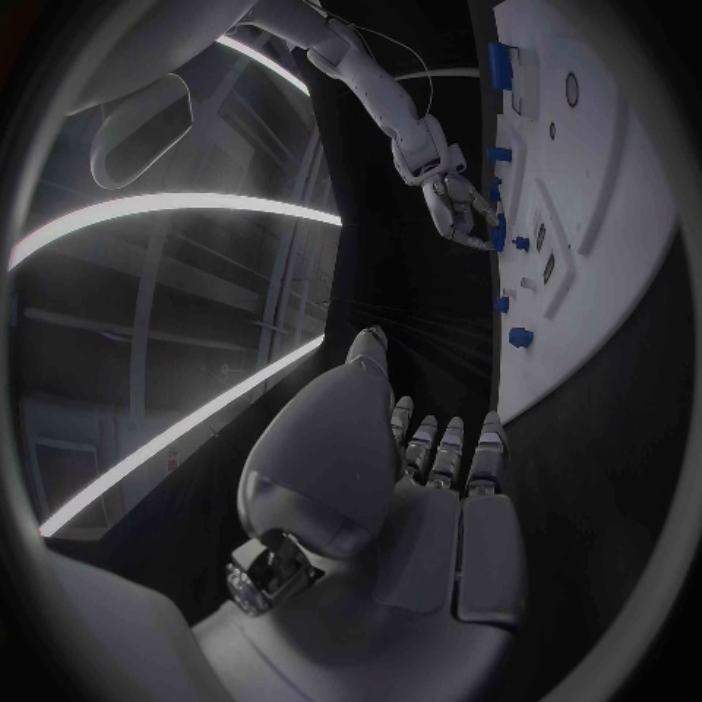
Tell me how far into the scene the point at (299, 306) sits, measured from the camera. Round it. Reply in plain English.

Relative to the camera, the point at (299, 306) sits at a depth of 2.7 m.

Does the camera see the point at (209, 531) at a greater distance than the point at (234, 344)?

nope

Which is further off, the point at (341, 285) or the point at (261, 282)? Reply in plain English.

Of the point at (341, 285) and the point at (261, 282), the more distant from the viewpoint is the point at (261, 282).

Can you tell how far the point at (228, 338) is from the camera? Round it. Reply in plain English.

Measured from the camera, the point at (228, 338) is 2.0 m away.

